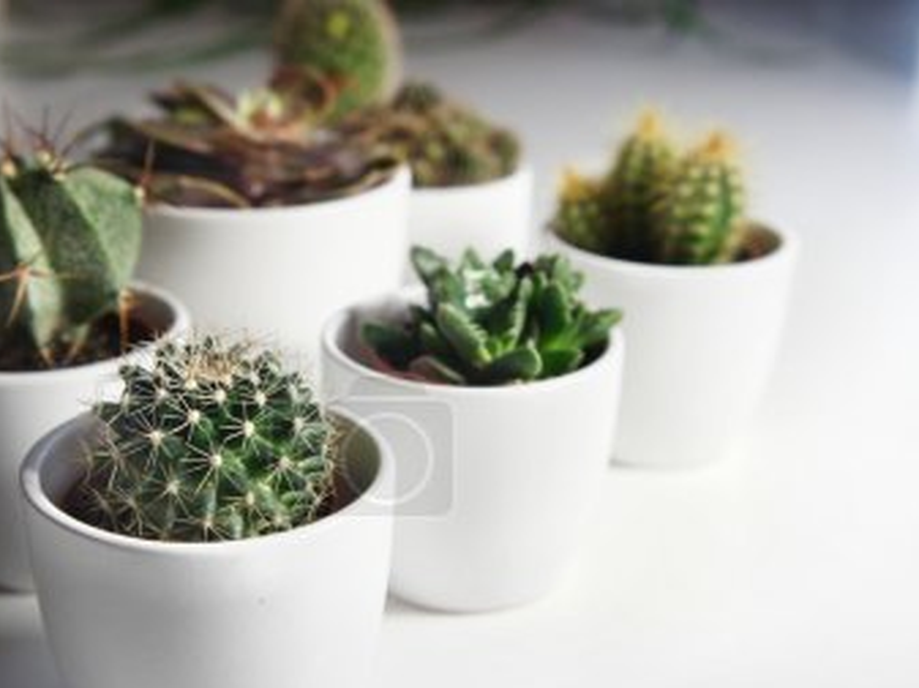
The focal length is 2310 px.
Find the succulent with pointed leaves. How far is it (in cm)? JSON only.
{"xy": [244, 148], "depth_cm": 58.5}
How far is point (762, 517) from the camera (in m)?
0.576
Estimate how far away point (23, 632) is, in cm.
52.1
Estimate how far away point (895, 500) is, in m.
0.585
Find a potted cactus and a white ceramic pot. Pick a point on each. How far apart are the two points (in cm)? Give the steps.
Potted cactus: at (9, 328), depth ≈ 52.7 cm
White ceramic pot: at (214, 629), depth ≈ 43.7 cm
Gap in the image plane ≈ 8.0 cm
Depth gap = 52.7 - 43.7 = 9.0 cm
Distance = √(gap in the image plane² + depth gap²) = √(8.0² + 9.0²) = 12.0 cm
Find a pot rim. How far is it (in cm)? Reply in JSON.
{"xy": [184, 547], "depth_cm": 43.3}
